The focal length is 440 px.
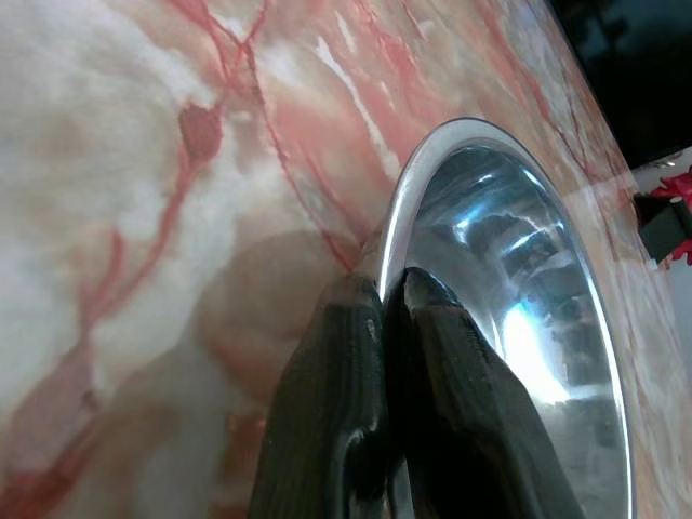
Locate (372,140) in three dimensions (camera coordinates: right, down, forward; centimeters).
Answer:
(1.1, -5.7, 20.5)

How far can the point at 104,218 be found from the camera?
10.7cm

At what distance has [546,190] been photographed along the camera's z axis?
176mm

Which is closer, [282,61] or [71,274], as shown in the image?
[71,274]

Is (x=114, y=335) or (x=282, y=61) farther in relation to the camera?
(x=282, y=61)

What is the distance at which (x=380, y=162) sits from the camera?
20.1 centimetres

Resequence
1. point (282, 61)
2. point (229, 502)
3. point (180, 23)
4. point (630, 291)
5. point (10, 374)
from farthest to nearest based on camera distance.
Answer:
point (630, 291)
point (282, 61)
point (180, 23)
point (229, 502)
point (10, 374)

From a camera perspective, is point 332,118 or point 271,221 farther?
point 332,118

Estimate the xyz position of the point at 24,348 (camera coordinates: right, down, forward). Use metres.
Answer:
(-0.064, 0.017, 0.086)

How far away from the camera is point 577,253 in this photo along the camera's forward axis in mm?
192

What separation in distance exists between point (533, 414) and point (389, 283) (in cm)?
3.9

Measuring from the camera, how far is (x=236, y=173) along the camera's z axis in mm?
142

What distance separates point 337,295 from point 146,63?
0.10 m

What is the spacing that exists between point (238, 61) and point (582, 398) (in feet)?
0.64

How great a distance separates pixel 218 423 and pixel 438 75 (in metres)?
0.26

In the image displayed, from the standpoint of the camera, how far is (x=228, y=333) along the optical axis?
0.12 metres

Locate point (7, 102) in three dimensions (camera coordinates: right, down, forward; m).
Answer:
(-0.077, -0.036, 0.099)

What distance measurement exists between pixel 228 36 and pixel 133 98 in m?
0.06

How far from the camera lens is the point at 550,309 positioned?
19.1 cm

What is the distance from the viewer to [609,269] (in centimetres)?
45.5

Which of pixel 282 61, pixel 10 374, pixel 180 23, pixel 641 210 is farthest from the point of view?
pixel 641 210

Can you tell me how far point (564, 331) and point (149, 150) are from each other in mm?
176

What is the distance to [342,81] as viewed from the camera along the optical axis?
205 millimetres
